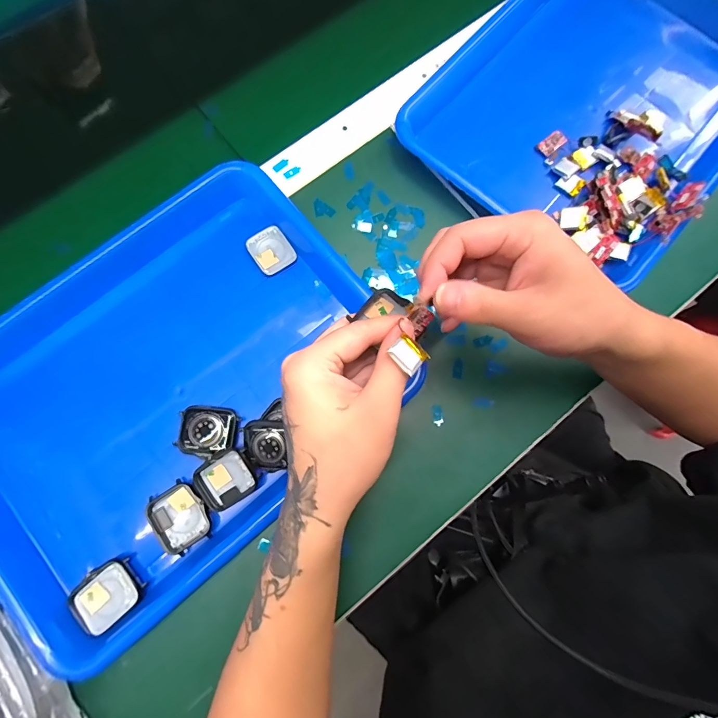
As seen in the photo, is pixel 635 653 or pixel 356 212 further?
pixel 356 212

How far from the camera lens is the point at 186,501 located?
289 millimetres

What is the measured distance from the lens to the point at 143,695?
0.297m

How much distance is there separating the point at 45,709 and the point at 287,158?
450mm

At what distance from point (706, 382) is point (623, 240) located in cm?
14.1

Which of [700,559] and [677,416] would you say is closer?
[700,559]

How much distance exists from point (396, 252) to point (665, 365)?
212mm

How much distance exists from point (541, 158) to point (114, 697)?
56.5cm

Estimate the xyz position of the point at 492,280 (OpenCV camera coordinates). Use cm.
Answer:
(9.0, -5.3, 25.4)

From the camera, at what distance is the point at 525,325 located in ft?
0.682

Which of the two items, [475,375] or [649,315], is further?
[475,375]

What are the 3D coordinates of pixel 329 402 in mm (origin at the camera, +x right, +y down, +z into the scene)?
(-16, 23, 199)

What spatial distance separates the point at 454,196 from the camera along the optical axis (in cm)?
34.6

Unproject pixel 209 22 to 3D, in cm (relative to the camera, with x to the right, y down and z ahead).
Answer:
(-41.0, -92.4, 103.6)

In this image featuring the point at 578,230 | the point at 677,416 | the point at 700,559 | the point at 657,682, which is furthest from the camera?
the point at 578,230

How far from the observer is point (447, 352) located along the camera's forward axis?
318mm

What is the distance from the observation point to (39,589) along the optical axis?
26.5 centimetres

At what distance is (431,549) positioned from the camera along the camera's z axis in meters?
0.419

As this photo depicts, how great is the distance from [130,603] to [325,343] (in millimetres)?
236

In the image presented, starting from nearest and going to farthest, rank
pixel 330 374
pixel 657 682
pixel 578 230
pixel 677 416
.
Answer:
pixel 330 374 → pixel 657 682 → pixel 677 416 → pixel 578 230

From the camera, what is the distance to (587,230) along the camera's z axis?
1.079 ft

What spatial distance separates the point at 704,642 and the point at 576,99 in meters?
0.458

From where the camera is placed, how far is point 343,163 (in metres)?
0.351
